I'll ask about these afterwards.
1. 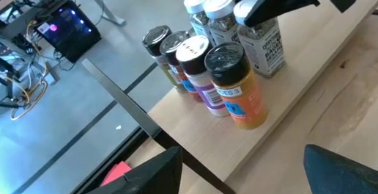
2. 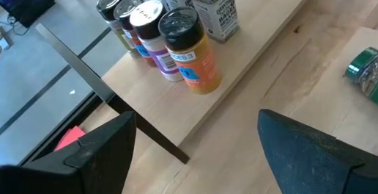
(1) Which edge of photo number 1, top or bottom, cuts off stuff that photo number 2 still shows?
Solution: bottom
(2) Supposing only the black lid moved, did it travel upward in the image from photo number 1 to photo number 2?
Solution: yes
